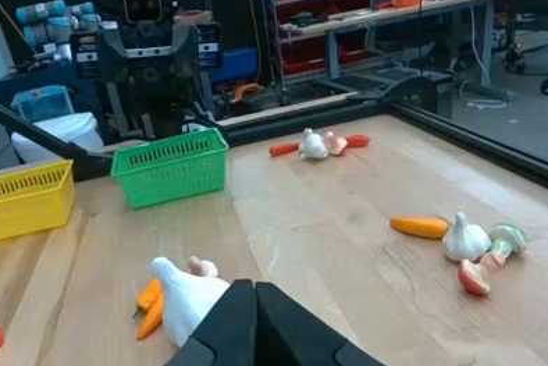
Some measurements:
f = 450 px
[request] Which half of the picture (left or right) would you mask so that the toy mushroom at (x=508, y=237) stays visible?
A: right B: left
[reply] B
[request] Would nudging the camera leftward bring the white garlic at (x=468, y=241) closer to the middle of the view?
A: no B: yes
[reply] A
[request] Which answer, left or right, is the true side of the gripper where the white garlic sits in the camera view?
A: right B: left
[reply] A
